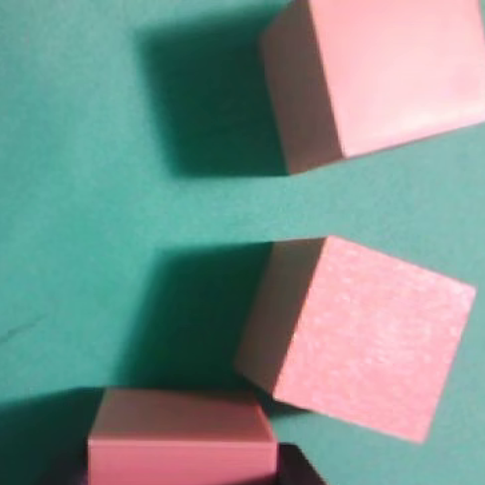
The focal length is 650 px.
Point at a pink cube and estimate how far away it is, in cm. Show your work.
Position in the image: (353, 333)
Endpoints: (256, 301), (449, 367)
Size in the image = sqrt((449 - 256)^2 + (367 - 301)^2) = 204 px
Actual size ≈ 3.9 cm
Distance = focal length * actual size / size in the image = 650 * 3.9 / 204 = 12.4 cm
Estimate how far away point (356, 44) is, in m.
0.11
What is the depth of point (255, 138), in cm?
14.0
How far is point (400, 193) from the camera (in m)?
0.15
